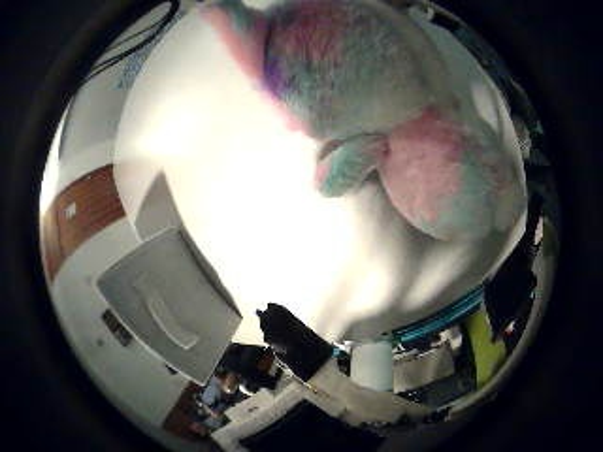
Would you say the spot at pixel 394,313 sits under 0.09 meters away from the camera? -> No.
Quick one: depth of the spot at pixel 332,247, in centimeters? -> Approximately 12.6 centimeters.
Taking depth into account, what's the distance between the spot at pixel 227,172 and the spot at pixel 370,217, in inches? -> Approximately 5.3 inches.
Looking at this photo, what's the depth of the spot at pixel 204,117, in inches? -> Approximately 4.2 inches.
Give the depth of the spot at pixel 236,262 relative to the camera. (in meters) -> Approximately 0.173 meters.
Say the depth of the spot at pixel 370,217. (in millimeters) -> Approximately 106 millimeters.
